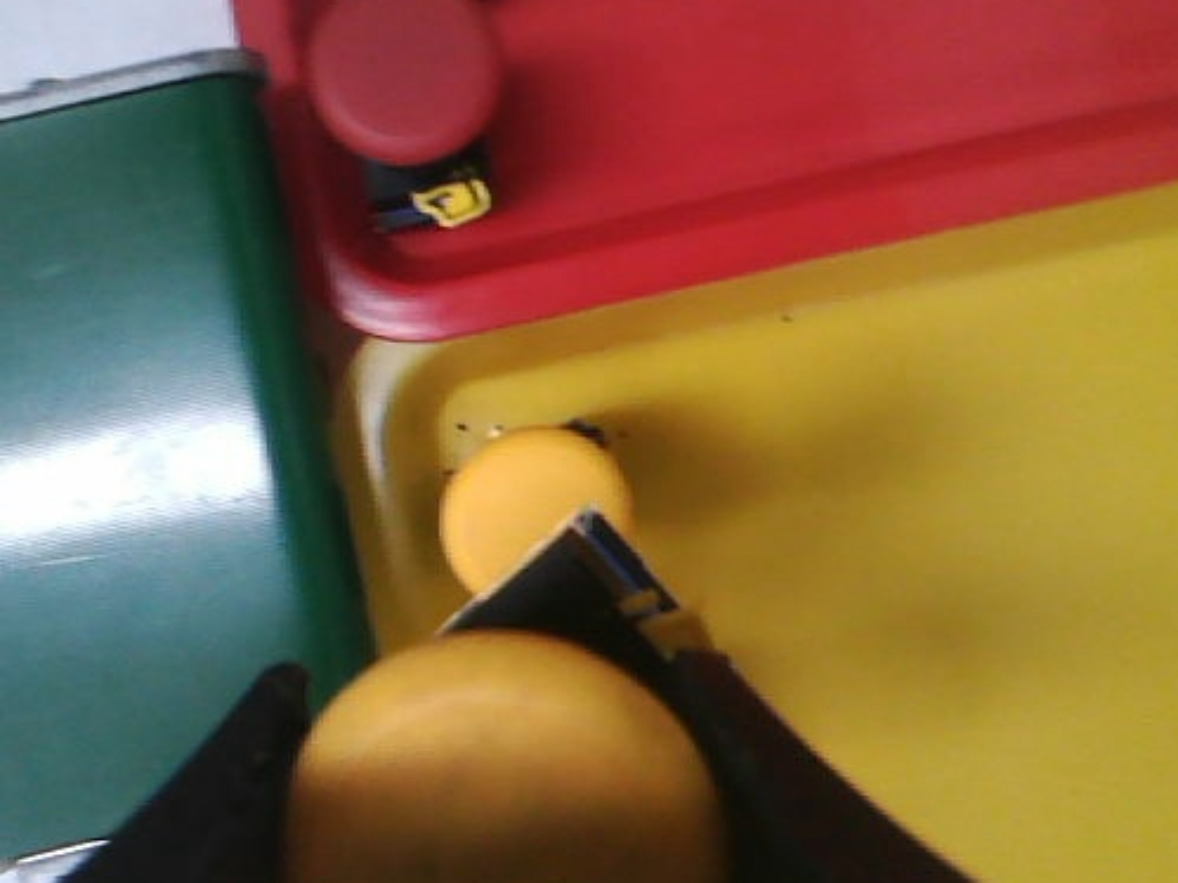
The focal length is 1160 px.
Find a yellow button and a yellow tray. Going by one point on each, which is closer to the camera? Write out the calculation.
Yellow button: pixel (508, 822), depth ≈ 8.8 cm
Yellow tray: pixel (964, 605), depth ≈ 30.5 cm
Depths: 8.8 < 30.5
Closer to the camera: yellow button
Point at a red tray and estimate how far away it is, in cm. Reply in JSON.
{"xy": [799, 60], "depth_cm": 30.1}
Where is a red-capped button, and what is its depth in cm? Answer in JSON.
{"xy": [409, 72], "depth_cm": 22.9}
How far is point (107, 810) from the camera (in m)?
0.241
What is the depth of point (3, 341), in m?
0.239
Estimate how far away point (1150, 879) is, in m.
0.305
